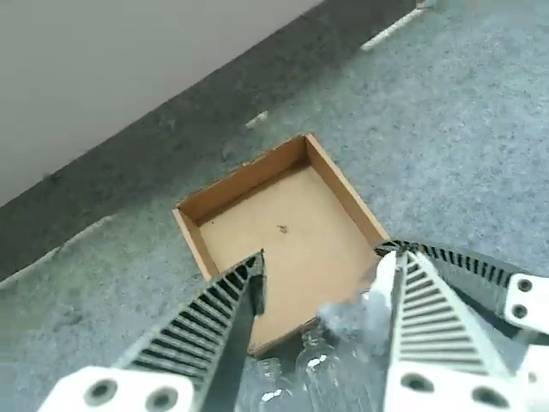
what depth is the surface at (16,197) at
A rough figure will do.
approximately 46 centimeters
Depth reading at the box at (283,227)? A rough figure will do.
approximately 39 centimeters
For this image, determine the depth of the surface at (474,370). A rough figure will do.
approximately 8 centimeters
how about the surface at (506,13), is it farther than 110 centimeters from the camera
(yes/no)
no
